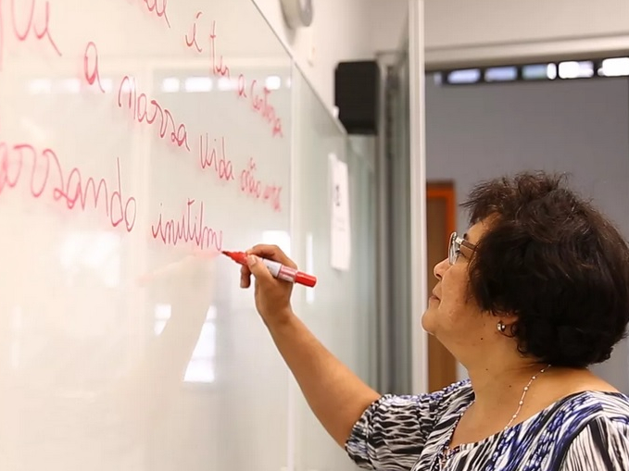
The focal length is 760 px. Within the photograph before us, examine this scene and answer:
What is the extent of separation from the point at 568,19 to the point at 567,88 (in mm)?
1450

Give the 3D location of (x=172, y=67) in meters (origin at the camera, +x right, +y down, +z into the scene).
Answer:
(-0.14, -0.16, 0.74)

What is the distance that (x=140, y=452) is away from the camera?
0.66 m

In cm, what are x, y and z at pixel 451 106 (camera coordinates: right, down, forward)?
(65, -61, 364)

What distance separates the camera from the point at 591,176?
138 inches

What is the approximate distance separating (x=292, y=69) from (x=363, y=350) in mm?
983

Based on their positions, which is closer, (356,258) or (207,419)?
(207,419)

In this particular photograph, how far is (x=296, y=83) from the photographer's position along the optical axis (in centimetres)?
129

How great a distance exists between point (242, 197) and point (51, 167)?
434 mm

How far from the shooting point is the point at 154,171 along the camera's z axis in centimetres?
69

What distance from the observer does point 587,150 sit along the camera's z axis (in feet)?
11.7

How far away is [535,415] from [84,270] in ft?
1.50

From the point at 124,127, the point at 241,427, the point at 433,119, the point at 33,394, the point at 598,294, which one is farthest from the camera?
the point at 433,119

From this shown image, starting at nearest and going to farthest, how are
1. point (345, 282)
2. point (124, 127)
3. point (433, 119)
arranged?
point (124, 127)
point (345, 282)
point (433, 119)

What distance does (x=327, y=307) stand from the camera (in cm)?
149

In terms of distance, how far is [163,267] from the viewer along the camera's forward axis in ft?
2.33

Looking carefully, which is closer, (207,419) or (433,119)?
(207,419)

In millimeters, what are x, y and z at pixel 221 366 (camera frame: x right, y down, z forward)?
(-106, 151, 862)

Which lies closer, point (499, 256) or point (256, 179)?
point (499, 256)

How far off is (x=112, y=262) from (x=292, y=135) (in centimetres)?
66

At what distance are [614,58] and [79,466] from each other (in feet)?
6.96

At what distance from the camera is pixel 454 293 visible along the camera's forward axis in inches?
34.8

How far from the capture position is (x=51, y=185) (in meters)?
0.52
